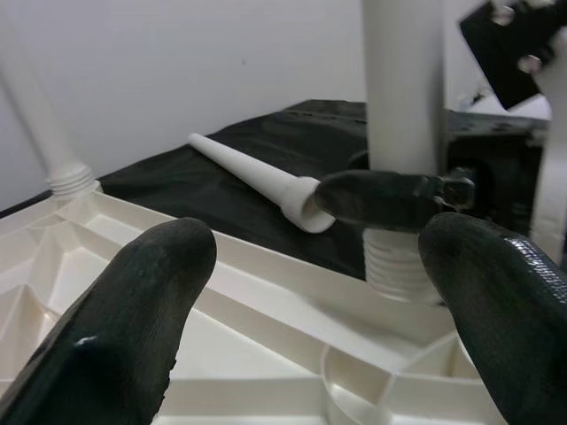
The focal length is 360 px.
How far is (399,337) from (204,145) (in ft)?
1.27

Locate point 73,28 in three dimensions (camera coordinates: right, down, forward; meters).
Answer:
(-0.279, -0.231, 0.458)

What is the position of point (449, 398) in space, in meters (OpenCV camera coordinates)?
(0.065, 0.078, 0.146)

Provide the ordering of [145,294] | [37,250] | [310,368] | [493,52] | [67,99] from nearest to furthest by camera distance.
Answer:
[145,294]
[493,52]
[310,368]
[37,250]
[67,99]

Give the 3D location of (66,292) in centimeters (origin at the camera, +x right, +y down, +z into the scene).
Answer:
(-17.0, 6.4, 27.0)

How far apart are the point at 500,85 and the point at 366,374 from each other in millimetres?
134

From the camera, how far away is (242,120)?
677 millimetres

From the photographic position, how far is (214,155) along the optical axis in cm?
46.3

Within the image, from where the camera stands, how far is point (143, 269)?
0.223 ft

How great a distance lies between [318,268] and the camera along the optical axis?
0.22 m

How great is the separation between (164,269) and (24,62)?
484mm

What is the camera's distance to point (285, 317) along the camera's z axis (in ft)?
0.69

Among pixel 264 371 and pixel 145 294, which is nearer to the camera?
pixel 145 294

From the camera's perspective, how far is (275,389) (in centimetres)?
17.5

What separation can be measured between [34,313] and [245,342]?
6.21 inches

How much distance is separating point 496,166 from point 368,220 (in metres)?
0.05

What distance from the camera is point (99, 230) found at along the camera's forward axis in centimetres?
33.0

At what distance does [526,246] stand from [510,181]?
7.3cm

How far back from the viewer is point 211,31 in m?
0.60

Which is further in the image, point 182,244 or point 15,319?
point 15,319

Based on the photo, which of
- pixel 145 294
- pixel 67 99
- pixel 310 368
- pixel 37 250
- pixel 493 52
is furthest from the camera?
pixel 67 99

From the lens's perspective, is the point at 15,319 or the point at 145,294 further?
the point at 15,319

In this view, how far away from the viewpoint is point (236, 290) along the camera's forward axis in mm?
235
